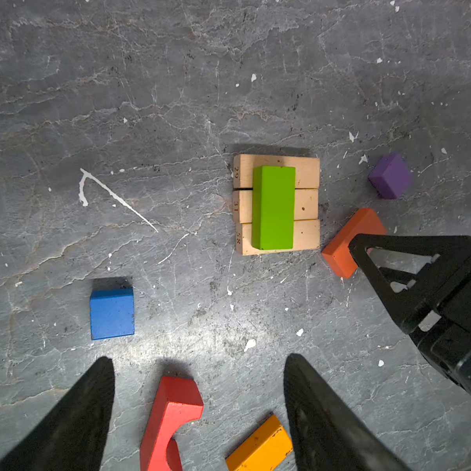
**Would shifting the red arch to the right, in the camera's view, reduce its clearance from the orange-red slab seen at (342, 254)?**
Yes.

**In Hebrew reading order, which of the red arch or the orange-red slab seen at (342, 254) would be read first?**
The orange-red slab.

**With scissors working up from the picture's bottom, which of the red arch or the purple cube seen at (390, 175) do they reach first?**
The red arch.

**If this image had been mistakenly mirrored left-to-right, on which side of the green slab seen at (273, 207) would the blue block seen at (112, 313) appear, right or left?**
Right.

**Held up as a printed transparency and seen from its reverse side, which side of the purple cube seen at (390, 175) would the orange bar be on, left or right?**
Right.

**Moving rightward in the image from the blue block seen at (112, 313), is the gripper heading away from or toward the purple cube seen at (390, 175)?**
Toward.

